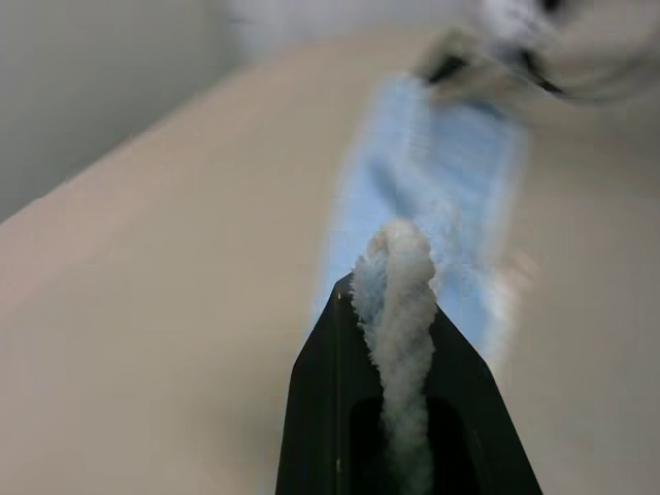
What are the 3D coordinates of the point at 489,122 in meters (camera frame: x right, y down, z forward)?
(0.133, -0.106, 0.338)

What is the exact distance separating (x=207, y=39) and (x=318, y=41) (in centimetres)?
23.3

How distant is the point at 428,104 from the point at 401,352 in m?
0.364

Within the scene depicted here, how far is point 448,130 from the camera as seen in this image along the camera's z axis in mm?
342

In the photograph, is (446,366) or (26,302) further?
(26,302)

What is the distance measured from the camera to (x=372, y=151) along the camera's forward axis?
341 mm

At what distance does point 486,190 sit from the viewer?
27.4 cm

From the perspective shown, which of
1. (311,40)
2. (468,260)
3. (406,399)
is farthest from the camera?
(311,40)

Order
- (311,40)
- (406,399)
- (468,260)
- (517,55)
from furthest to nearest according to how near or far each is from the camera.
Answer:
(311,40), (517,55), (468,260), (406,399)

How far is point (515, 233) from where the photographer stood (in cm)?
23.9

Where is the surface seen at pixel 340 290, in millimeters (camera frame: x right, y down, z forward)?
(2, 8, 77)

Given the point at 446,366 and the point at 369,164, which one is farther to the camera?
the point at 369,164

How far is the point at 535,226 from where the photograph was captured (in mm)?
239

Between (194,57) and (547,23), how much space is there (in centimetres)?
69.6

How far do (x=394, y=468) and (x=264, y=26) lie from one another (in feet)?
3.084

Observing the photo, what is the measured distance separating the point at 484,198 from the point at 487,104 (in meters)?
0.136

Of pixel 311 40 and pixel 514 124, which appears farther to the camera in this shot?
pixel 311 40

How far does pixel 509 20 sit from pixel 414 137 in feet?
0.358

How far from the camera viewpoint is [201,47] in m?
0.806

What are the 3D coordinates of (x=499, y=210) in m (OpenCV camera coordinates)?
(0.107, -0.024, 0.257)

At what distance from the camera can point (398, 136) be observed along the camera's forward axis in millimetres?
349

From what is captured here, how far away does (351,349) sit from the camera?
6.5 cm

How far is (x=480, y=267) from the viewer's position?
0.224 m
